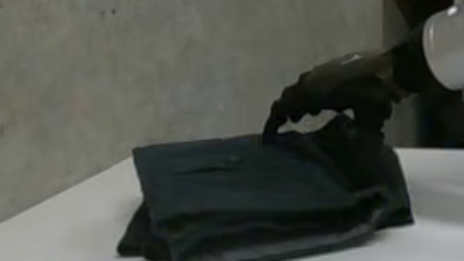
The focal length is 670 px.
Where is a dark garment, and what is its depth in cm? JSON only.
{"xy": [243, 200], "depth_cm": 56.0}
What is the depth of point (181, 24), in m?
1.070
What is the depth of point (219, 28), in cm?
115.1
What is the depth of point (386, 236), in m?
0.568
